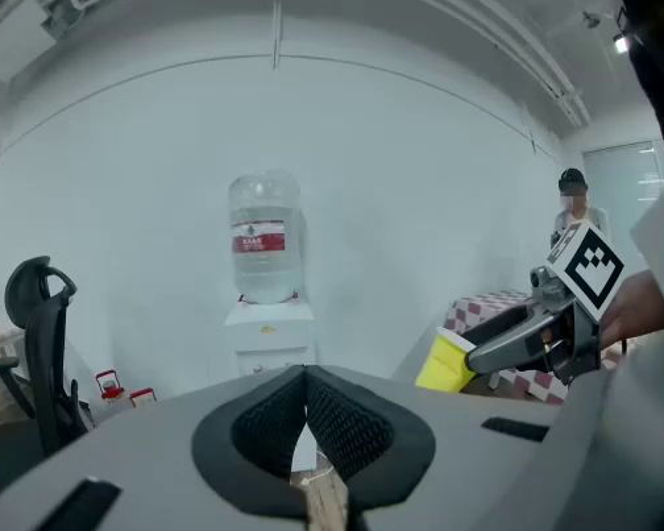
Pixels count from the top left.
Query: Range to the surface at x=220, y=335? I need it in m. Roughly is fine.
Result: 0.80
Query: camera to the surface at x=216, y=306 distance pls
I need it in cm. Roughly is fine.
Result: 79
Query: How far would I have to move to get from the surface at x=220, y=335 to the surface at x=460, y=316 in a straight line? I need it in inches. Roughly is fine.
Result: 51
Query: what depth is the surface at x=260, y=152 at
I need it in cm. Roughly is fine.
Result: 80
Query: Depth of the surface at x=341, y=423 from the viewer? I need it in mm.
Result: 73
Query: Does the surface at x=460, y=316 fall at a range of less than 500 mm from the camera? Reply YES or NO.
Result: NO.
